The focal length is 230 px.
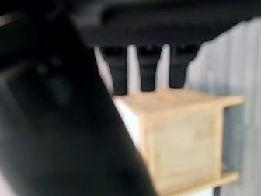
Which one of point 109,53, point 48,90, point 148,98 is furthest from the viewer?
point 148,98

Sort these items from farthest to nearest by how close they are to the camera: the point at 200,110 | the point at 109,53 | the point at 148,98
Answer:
the point at 148,98 → the point at 200,110 → the point at 109,53

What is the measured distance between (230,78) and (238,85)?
0.060 m

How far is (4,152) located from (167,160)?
0.835 m

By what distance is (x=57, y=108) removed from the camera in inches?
2.59

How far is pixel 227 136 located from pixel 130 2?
113.6cm

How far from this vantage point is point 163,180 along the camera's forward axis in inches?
34.04

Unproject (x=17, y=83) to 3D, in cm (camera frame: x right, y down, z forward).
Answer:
(-3.0, -0.4, 6.5)

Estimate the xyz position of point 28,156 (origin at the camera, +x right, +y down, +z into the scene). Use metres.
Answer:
(-0.027, 0.016, 0.066)

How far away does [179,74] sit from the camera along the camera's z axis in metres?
0.169

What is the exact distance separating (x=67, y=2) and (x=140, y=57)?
0.078 m

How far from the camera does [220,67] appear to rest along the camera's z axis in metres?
1.102

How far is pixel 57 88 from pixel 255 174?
1.136 meters

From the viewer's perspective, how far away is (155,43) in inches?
3.74

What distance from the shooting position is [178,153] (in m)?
0.873

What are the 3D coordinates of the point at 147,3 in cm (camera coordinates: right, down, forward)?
(0.5, -2.6, 6.4)

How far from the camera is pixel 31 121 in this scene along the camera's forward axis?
65 mm

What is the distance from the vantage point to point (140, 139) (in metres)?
0.849

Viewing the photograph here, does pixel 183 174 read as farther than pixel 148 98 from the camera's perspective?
No

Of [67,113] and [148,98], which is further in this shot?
[148,98]

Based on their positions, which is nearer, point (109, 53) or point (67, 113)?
point (67, 113)

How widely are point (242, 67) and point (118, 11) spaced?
1.023 m

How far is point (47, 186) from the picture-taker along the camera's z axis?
6.8 cm
